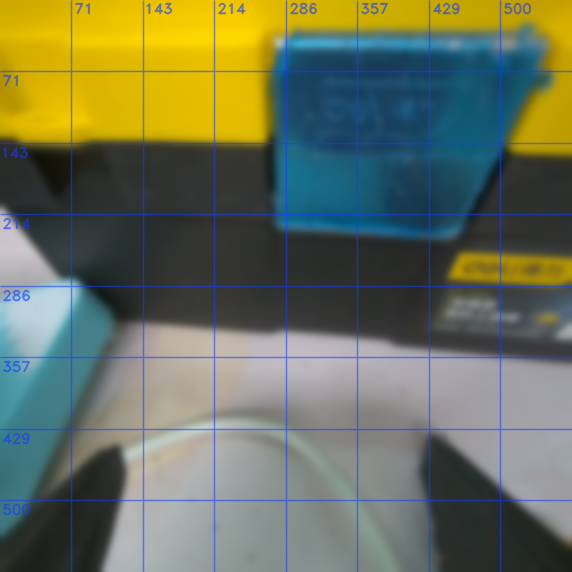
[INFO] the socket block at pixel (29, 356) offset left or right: 4.4 in left
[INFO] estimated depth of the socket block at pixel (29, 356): 5.8 in
